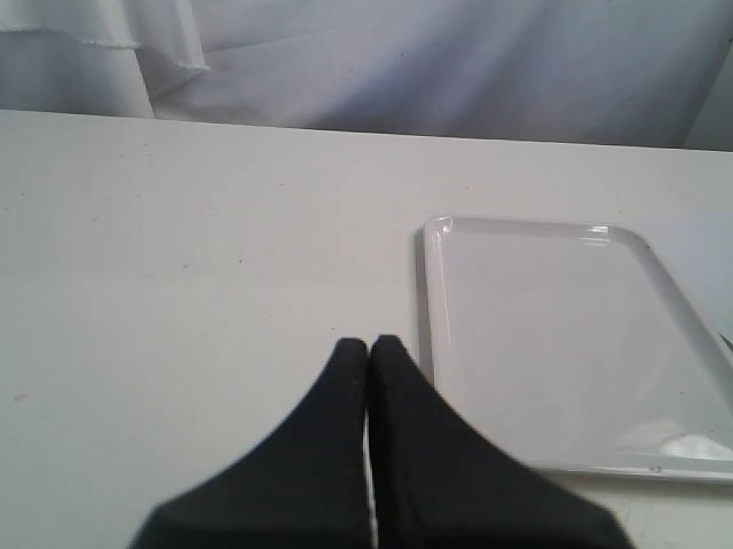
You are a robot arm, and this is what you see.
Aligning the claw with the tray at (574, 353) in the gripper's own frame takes 14 cm right and 13 cm down.
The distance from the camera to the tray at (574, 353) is 38 cm.
